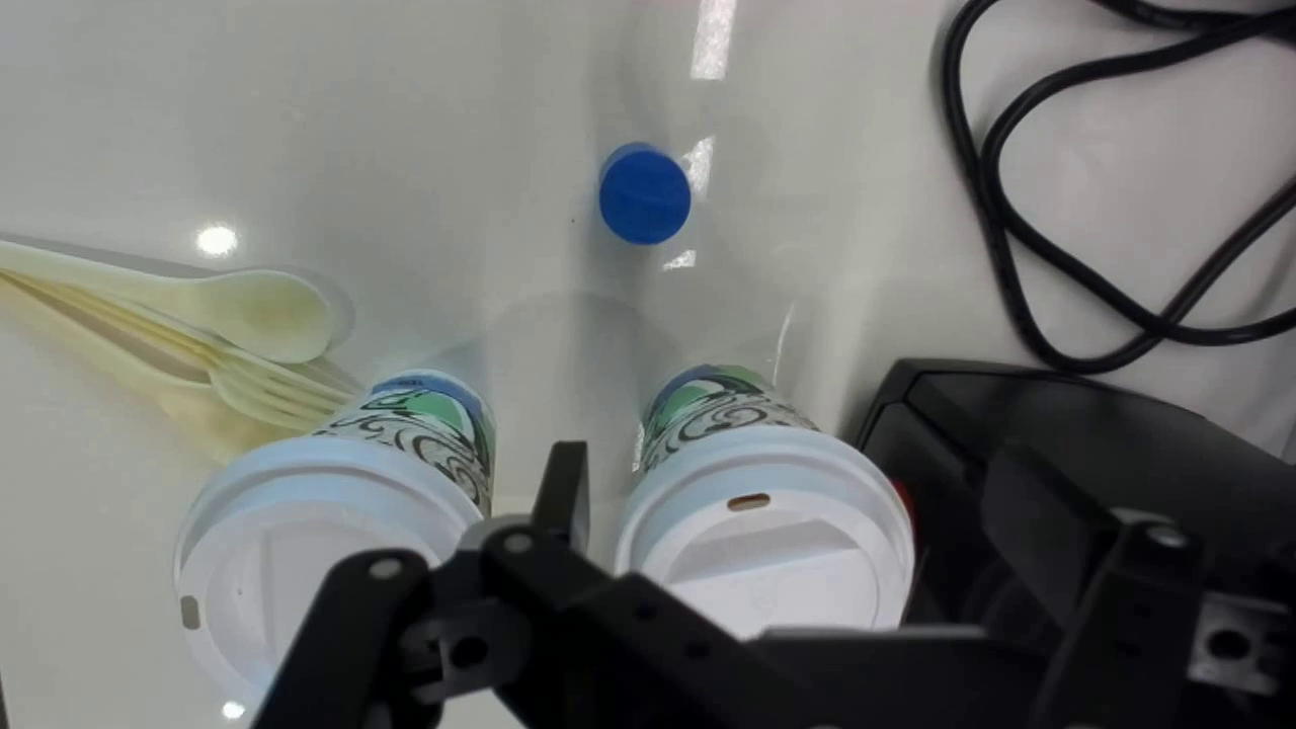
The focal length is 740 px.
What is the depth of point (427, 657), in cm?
11.0
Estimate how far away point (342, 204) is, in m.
0.288
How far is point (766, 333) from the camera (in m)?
0.317
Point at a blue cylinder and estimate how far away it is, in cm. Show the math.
Location: (645, 198)
Edges: (637, 245), (652, 146)
Apparent size = √((652 − 637)² + (245 − 146)²) = 100 px
Physical size ≈ 3.1 cm
Depth = focal length × physical size ÷ apparent size = 740 × 3.1 ÷ 100 = 22.9 cm
